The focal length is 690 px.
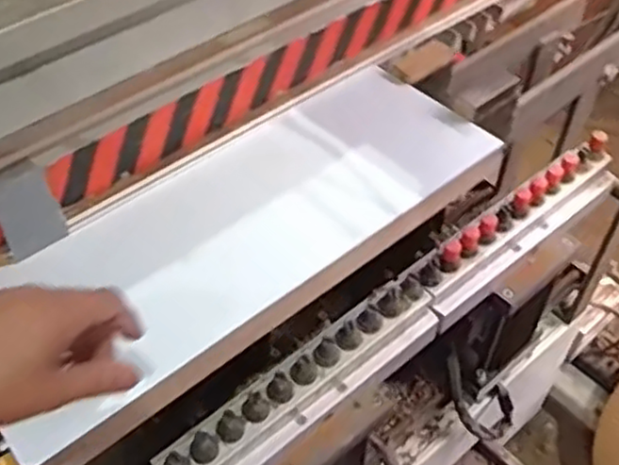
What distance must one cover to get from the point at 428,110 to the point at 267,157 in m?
0.18

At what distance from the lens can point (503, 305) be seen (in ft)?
2.84

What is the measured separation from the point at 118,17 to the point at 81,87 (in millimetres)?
67

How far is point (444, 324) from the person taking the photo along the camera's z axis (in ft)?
2.63

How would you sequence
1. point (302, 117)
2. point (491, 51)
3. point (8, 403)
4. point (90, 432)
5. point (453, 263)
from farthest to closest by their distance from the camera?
point (491, 51)
point (453, 263)
point (302, 117)
point (90, 432)
point (8, 403)

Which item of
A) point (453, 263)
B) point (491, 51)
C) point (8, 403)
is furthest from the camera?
point (491, 51)

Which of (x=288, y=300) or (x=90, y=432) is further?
(x=288, y=300)

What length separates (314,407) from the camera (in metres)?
0.72

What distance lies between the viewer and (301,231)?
0.63 metres

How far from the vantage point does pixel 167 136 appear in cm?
65.1

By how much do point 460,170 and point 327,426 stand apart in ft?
1.01

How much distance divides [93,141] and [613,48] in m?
0.66

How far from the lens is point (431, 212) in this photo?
67.6cm

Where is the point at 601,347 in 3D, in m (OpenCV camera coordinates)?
(0.577, 0.227, 1.408)

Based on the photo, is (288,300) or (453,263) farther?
(453,263)

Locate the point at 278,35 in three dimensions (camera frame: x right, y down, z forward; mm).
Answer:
(-31, -199, 690)

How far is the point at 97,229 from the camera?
0.62 meters

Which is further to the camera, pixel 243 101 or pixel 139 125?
pixel 243 101

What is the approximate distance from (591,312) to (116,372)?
42.14 inches

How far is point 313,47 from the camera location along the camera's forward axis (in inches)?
28.51

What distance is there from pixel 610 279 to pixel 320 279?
0.89m

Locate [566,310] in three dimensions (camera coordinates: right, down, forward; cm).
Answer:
(42.2, 12.8, 116.3)

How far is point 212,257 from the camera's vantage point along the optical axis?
606 millimetres
